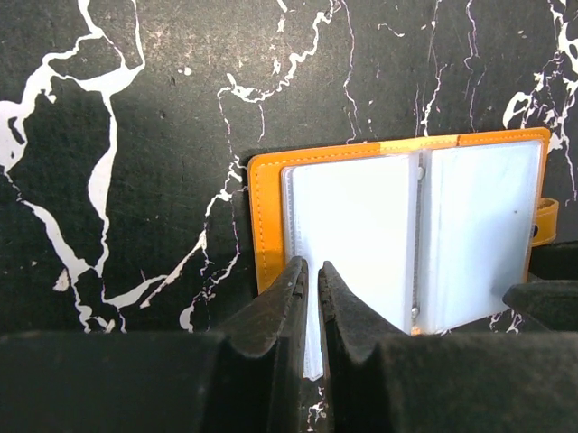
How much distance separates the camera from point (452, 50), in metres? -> 0.170 metres
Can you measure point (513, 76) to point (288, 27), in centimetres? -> 12.0 centimetres
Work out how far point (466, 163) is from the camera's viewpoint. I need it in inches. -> 6.8 inches
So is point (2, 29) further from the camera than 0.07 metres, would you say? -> yes
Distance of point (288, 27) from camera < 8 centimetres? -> no
